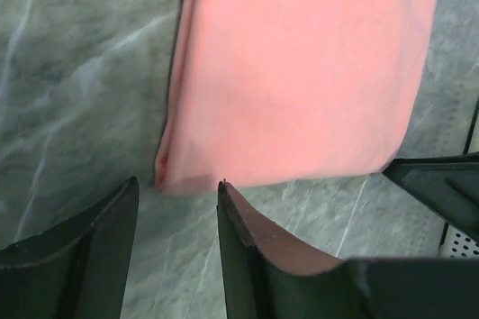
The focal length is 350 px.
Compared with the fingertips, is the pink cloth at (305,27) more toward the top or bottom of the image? Top
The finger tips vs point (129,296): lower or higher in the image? Higher
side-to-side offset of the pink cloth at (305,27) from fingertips Right 6.5 centimeters
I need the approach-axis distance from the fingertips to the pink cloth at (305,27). Roughly 8.2 centimeters
